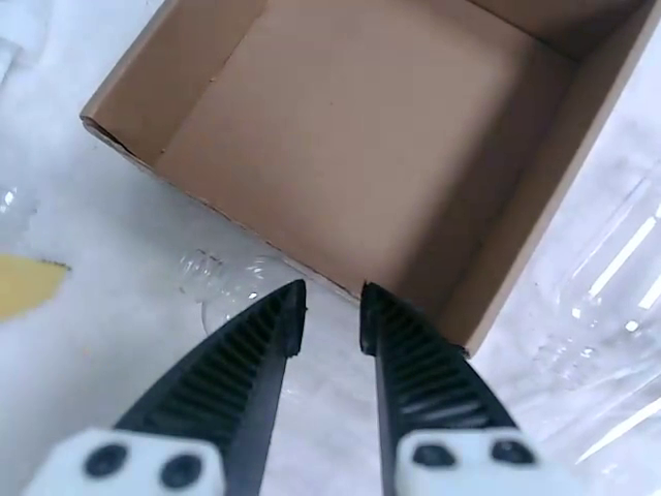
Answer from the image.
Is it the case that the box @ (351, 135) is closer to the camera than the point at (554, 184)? no
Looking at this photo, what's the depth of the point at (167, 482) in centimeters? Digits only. 7.2
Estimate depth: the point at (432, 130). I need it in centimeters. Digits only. 22.6
